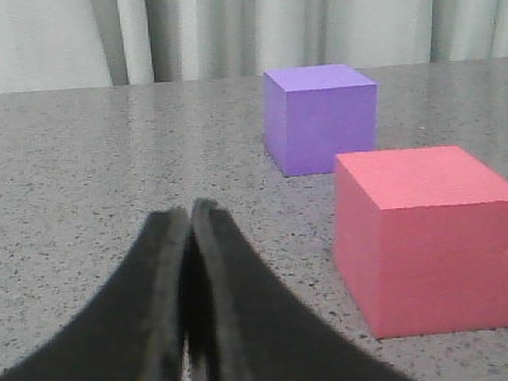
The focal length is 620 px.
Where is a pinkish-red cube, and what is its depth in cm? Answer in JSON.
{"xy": [431, 230], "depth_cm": 24.1}
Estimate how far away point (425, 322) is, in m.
0.253
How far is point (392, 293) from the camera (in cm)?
24.9
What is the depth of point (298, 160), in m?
0.410
